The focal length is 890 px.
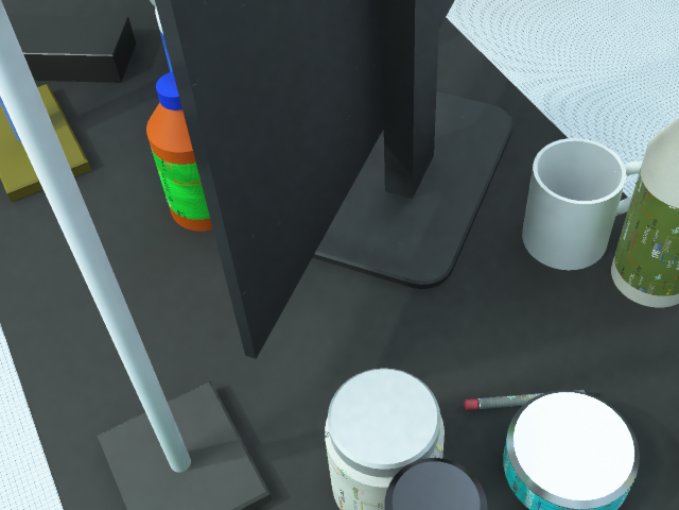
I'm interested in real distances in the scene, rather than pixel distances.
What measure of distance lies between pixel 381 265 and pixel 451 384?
116 millimetres

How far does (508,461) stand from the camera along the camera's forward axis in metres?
0.584

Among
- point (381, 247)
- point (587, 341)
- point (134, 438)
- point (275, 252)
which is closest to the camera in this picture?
point (275, 252)

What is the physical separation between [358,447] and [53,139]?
0.833 ft

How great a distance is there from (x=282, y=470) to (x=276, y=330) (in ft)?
0.382

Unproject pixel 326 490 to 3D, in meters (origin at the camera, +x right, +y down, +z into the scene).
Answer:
(-0.009, 0.160, 0.607)

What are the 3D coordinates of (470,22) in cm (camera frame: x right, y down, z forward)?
(35.0, -61.9, 237.9)

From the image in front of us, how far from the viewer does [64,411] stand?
65.7 centimetres

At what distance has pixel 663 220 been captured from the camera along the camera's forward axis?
2.016 ft

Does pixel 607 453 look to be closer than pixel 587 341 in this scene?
Yes

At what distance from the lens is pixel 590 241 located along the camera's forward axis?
27.04 inches

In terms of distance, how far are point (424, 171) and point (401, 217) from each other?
54 millimetres

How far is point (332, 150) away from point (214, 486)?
0.787 feet

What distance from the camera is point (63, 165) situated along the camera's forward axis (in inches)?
14.99

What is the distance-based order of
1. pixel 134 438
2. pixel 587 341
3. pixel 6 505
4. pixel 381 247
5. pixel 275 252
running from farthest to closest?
pixel 6 505
pixel 381 247
pixel 587 341
pixel 134 438
pixel 275 252

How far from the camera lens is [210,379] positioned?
0.667 m

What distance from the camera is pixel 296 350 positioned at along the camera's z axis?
0.679 metres

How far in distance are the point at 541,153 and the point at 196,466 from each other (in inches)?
13.59

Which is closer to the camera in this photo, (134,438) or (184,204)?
(134,438)

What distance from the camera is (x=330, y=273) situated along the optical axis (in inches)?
28.48

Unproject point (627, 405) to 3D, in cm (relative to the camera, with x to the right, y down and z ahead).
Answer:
(20.5, 10.7, 63.5)

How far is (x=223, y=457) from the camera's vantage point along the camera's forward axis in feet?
2.002

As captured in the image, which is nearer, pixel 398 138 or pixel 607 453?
pixel 607 453
